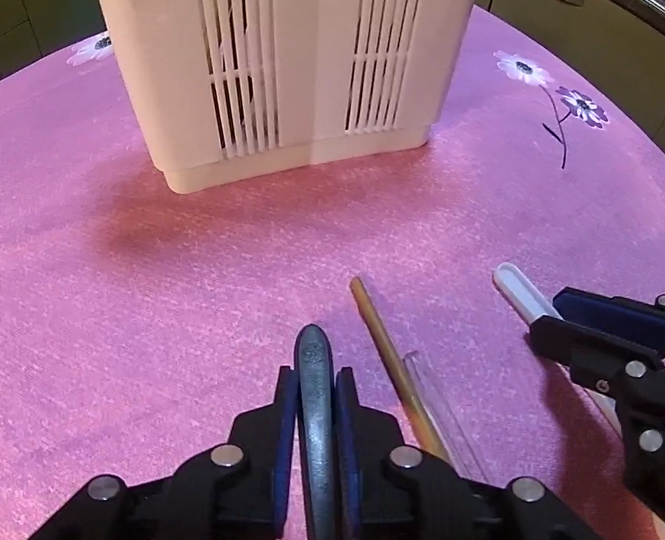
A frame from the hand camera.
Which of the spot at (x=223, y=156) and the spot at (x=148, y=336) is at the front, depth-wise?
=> The spot at (x=148, y=336).
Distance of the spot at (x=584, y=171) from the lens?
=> 20.4 cm.
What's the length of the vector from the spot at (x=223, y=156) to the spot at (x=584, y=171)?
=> 20.6 cm.
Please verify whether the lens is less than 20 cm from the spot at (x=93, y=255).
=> Yes.
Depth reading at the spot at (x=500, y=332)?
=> 14.4 cm.
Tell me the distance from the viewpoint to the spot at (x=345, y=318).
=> 14.3 cm.
